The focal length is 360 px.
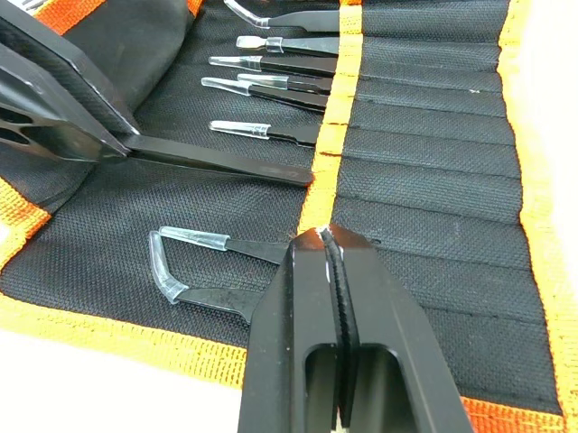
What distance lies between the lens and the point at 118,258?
0.114 m

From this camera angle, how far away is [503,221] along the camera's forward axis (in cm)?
11.2

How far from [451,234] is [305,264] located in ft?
0.199

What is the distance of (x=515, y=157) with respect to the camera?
12.5 cm

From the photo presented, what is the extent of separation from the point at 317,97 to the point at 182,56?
0.077m

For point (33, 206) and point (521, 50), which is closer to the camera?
point (33, 206)

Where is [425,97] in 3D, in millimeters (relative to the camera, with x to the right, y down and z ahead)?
(56, -48, 146)

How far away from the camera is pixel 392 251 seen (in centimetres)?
10.9

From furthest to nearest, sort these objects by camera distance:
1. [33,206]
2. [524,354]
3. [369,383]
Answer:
[33,206] → [524,354] → [369,383]

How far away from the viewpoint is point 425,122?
5.55 inches

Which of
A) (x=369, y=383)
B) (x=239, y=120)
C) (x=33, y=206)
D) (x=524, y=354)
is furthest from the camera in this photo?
(x=239, y=120)

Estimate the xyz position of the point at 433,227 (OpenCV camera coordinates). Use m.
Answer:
(0.046, 0.005, 0.112)

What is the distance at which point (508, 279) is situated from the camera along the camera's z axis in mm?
100

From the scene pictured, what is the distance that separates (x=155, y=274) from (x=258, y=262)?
0.105 feet

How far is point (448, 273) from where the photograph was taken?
103 mm

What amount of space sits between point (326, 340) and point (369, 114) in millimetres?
112

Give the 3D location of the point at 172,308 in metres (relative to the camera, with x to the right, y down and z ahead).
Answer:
(-0.034, 0.028, 0.104)

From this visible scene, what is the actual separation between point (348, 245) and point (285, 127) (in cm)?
7.8

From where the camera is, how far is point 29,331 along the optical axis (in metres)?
0.102

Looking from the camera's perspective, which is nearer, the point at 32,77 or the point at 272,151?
the point at 32,77

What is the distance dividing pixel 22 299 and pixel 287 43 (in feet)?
0.486

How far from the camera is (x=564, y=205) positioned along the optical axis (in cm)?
10.9

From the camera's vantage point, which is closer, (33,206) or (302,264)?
(302,264)
